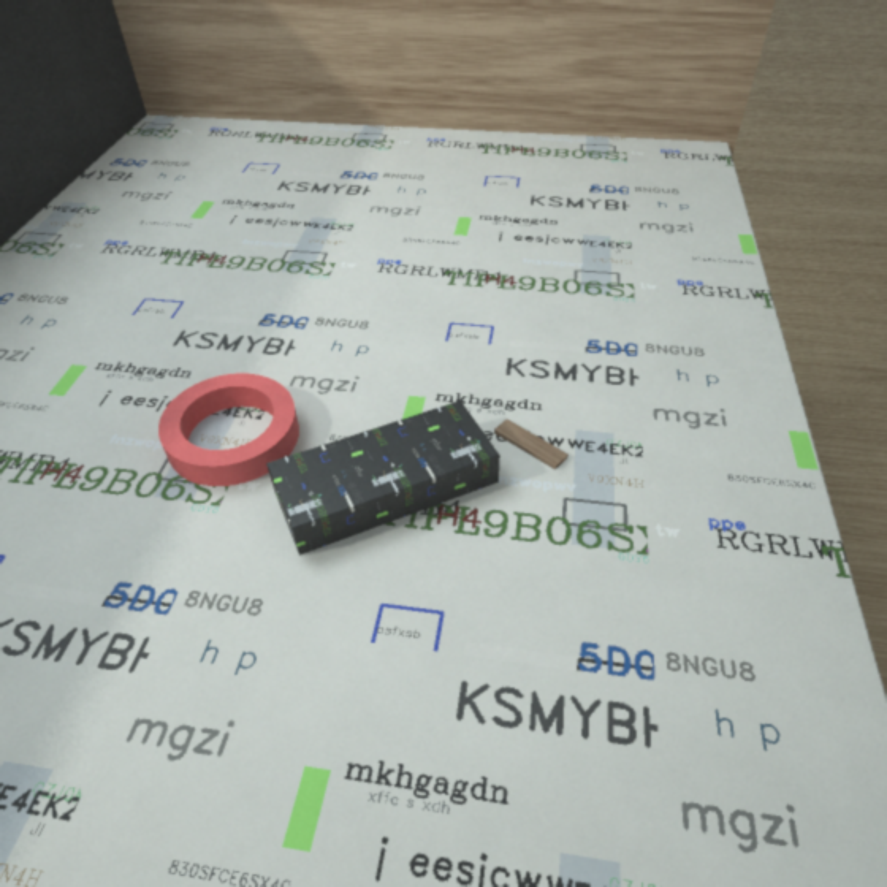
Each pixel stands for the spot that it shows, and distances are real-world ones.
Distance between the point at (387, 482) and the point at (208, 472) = 145 mm
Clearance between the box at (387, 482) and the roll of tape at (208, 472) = 20 mm
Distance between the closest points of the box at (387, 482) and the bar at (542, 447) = 22 mm
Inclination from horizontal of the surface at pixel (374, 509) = 89°
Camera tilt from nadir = 44°
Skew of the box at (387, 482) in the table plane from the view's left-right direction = 25°
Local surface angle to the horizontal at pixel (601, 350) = 0°
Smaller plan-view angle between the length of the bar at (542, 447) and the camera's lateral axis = 42°
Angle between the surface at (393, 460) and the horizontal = 0°
